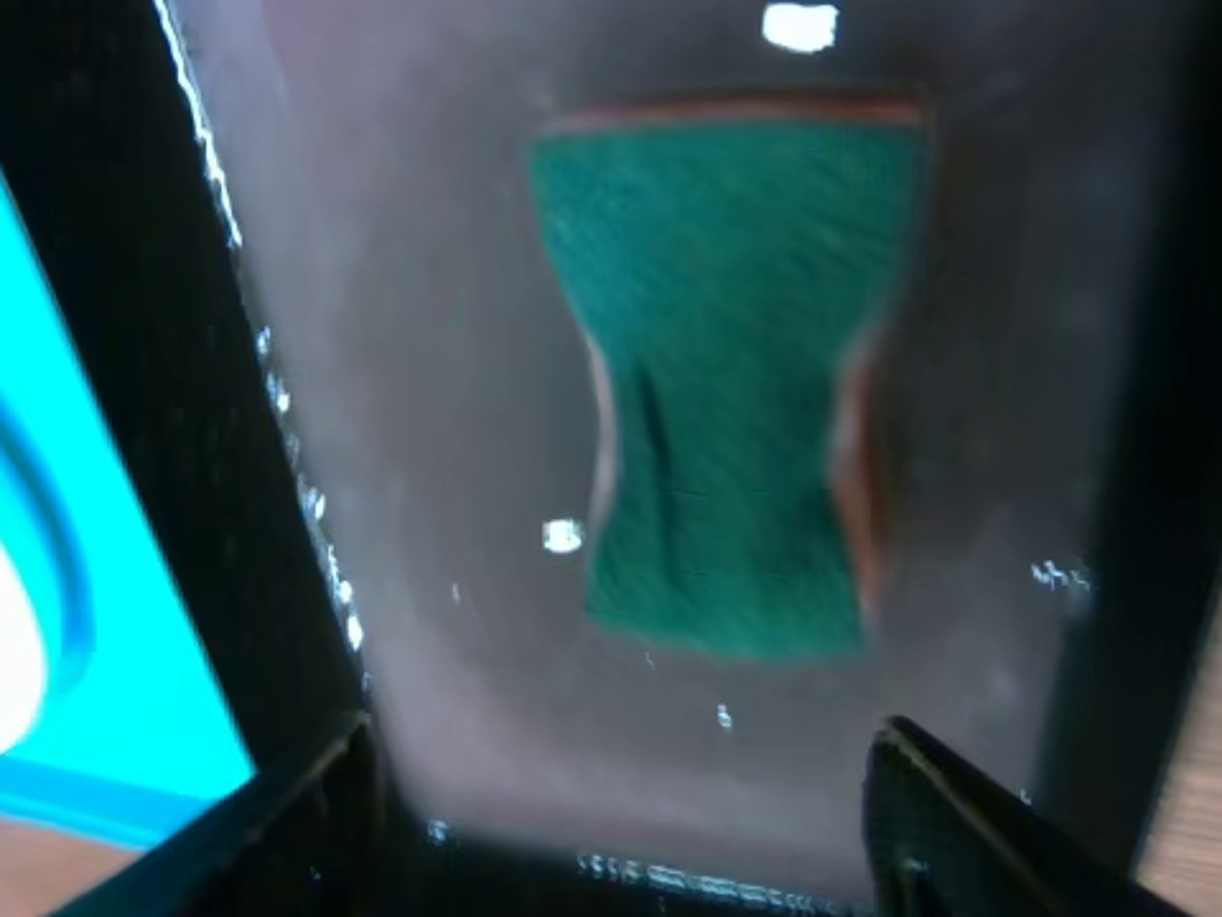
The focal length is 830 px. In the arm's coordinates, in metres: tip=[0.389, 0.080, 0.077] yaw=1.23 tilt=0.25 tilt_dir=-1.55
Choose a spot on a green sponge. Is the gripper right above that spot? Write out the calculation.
Green sponge: at (724, 207)
Spot straight below the gripper: (693, 513)
Offset right in the image ~ 0.001 m
Offset up in the image ~ 0.050 m
Image right, in the arm's axes = (cos(yaw), sin(yaw)) = (cos(1.23), sin(1.23)) = (0.334, 0.942)
Image up, in the arm's axes = (-sin(yaw), cos(yaw)) = (-0.942, 0.334)
Move = offset right * image right + offset up * image up = 0.001 * (0.334, 0.942) + 0.050 * (-0.942, 0.334) = (-0.047, 0.018) m
Goal = tip + move = (0.389, 0.080) + (-0.047, 0.018) = (0.342, 0.098) m
Distance to move = sqrt((-0.047)**2 + 0.018**2) = 0.050 m
Lined up (within 0.02 m)? 0.050 >= 0.02, so no
